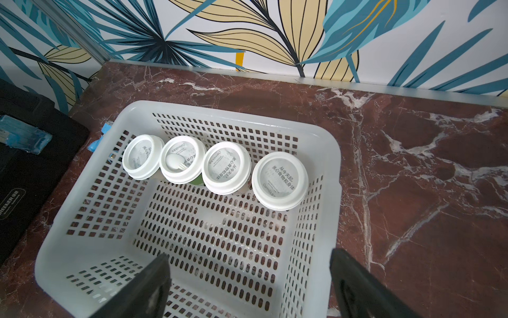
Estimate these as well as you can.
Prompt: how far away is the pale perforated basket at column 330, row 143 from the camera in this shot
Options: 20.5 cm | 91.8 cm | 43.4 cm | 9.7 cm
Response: 20.5 cm

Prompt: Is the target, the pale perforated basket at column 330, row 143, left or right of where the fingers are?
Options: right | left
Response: right

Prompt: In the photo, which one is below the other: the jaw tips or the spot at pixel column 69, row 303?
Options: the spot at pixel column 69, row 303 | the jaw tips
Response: the spot at pixel column 69, row 303

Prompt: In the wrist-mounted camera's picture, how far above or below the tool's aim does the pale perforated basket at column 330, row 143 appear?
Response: up: 0.8 cm

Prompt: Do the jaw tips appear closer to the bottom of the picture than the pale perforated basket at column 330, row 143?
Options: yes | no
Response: yes

